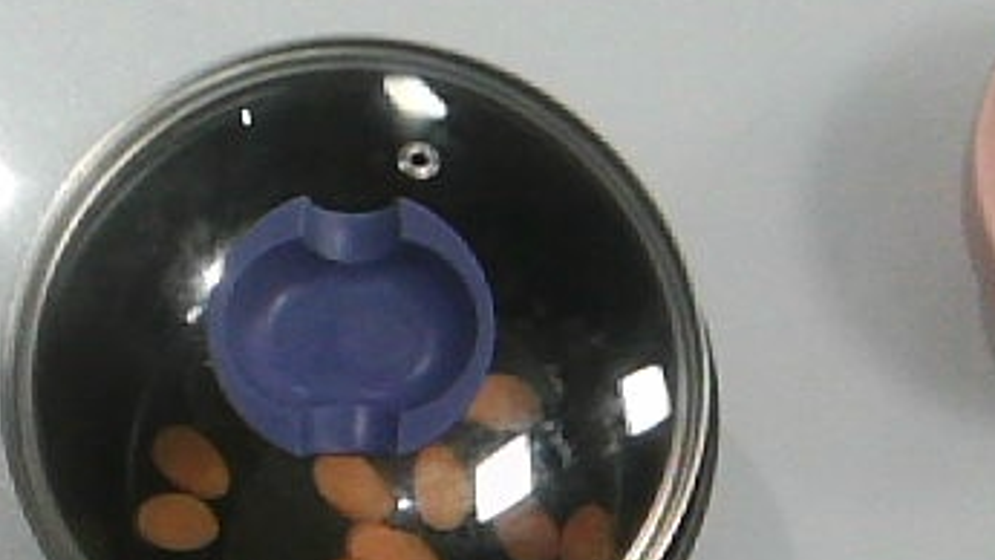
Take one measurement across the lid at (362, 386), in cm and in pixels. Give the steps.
True span ≈ 17.2 cm
Opposite edges: (21, 490), (684, 288)
Apparent span = √((684 - 21)² + (490 - 288)²) = 693 px
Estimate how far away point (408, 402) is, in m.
0.302
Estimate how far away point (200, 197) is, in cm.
36.5
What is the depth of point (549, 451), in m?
0.345
